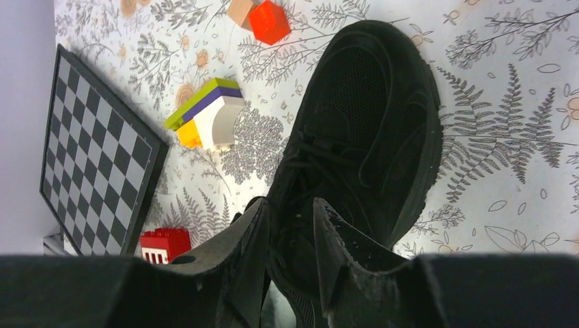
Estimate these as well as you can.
the red block at (165, 242) left/right from fingers ... 156 millimeters to the left
the green block at (173, 122) distance from fingertips ... 234 millimeters
TCP to the red block at (165, 242) along tool axis ... 79 millimeters
